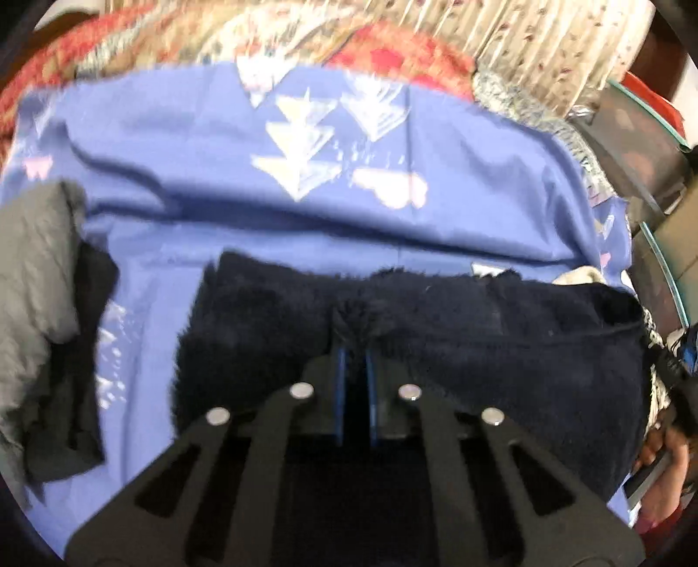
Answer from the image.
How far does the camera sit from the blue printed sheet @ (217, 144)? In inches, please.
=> Looks like 8.9 inches.
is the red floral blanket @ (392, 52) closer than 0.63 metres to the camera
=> yes
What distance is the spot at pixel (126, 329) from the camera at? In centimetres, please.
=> 17.6 centimetres or so.
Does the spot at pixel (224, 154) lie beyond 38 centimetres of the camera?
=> no
